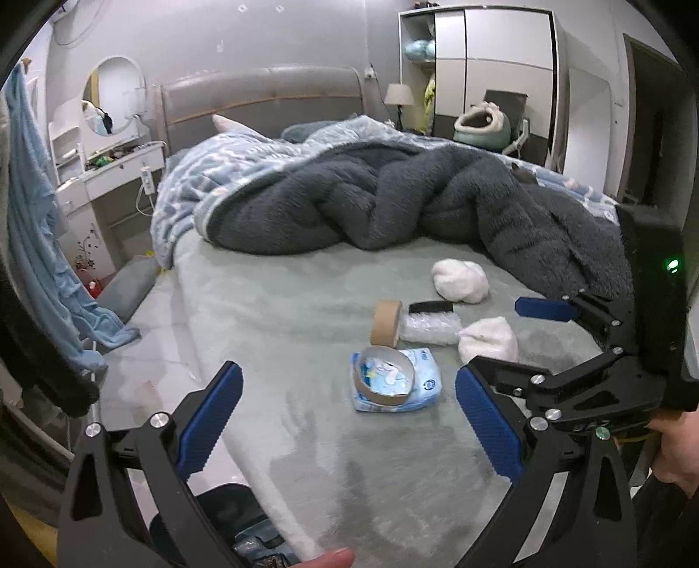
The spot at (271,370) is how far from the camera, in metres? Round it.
0.26 m
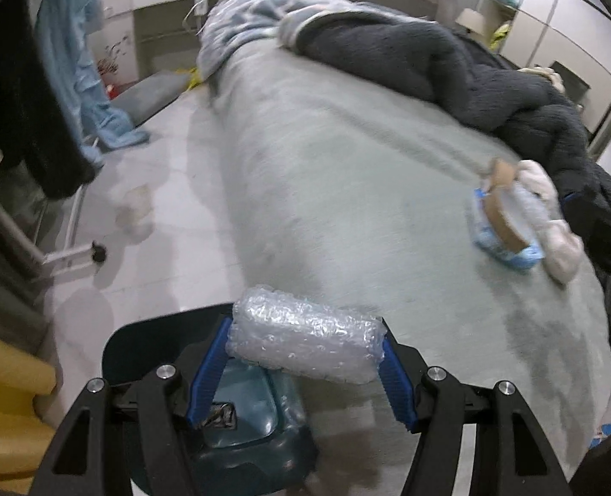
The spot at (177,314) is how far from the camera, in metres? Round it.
0.27 m
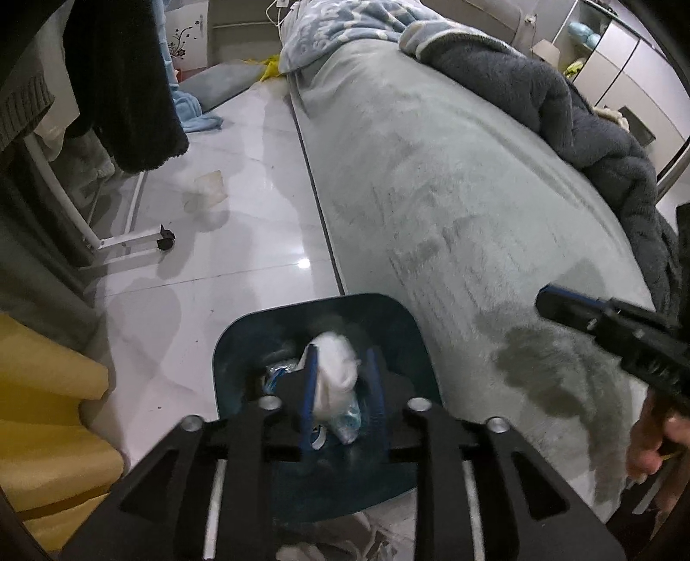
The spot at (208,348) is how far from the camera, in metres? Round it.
0.48 m
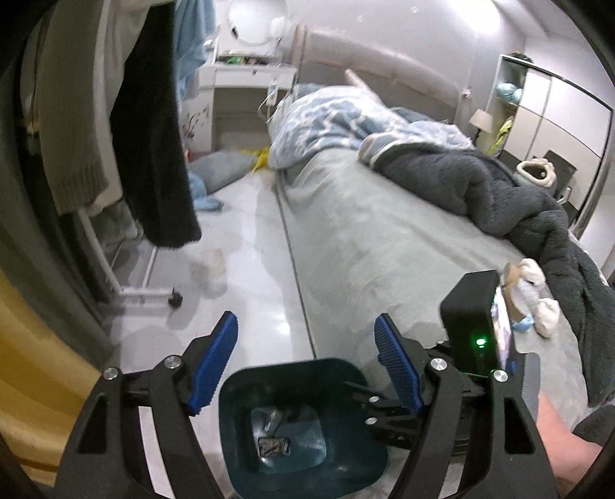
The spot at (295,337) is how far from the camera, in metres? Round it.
0.66 m
